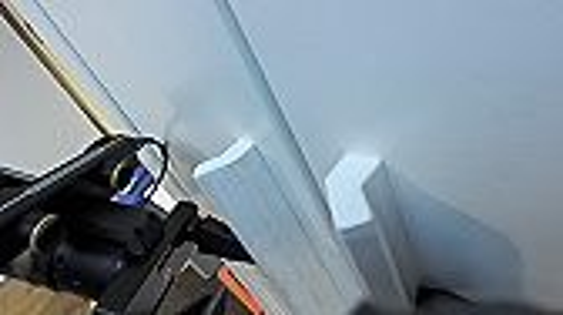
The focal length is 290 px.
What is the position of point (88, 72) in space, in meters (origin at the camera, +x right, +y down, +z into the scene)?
(-0.201, -0.096, 0.315)

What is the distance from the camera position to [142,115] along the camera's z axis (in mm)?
286

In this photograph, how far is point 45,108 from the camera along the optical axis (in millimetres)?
1752

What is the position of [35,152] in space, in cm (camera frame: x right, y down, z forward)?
(-143.3, -4.7, 174.3)

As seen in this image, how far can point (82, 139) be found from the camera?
1.882m

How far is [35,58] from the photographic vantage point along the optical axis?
67.11 inches

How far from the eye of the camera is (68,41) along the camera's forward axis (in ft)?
1.015

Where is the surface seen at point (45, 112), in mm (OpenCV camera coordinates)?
(-1380, -290, 1753)

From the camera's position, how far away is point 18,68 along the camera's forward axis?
5.450 feet

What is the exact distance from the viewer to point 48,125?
5.807 ft

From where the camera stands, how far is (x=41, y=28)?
321 mm

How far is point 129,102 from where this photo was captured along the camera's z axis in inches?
11.51
